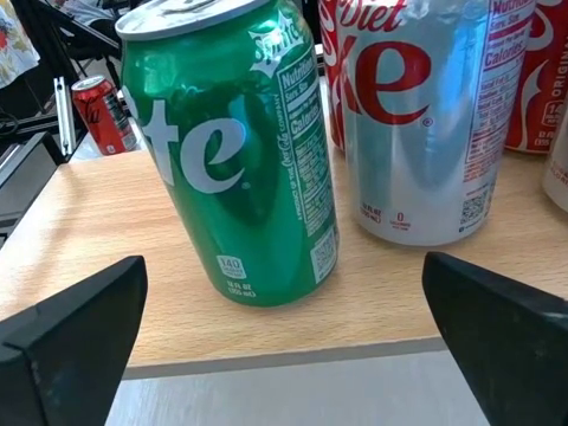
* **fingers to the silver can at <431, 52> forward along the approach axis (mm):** 38
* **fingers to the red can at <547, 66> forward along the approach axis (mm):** 93
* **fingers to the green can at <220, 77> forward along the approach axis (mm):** 18
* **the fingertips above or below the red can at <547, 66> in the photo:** below
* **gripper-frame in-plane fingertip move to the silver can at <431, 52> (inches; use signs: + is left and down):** [-1.9, -2.4]
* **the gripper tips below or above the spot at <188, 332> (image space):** above
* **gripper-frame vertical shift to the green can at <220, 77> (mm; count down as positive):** -53
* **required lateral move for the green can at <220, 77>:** left
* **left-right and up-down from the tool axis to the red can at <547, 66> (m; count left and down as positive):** [-0.127, -0.056]
